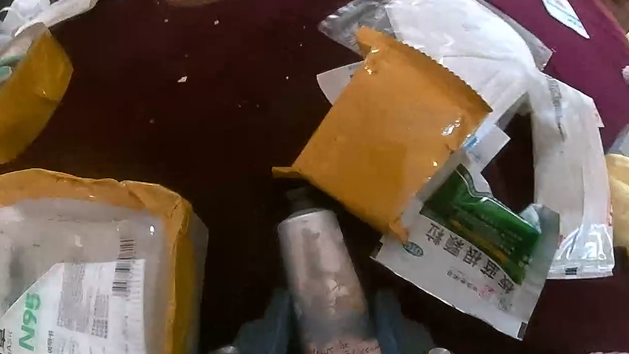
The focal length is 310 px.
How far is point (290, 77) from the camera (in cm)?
16.0
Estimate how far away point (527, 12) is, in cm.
22.7
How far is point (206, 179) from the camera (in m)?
0.137
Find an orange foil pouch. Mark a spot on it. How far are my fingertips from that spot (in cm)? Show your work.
Where the fingertips would meet: pixel (331, 294), depth ≈ 13.1 cm
Orange foil pouch: pixel (402, 117), depth ≈ 11.0 cm
Ahead = object depth - fingertip depth = 11.0 - 13.1 = -2.1 cm
Right of the fingertips ≈ 2.7 cm
Down from the fingertips ≈ -7.1 cm
Total distance = sqrt(ahead^2 + right^2 + down^2) = sqrt((-2.1)^2 + 2.7^2 + (-7.1)^2) = 7.9 cm
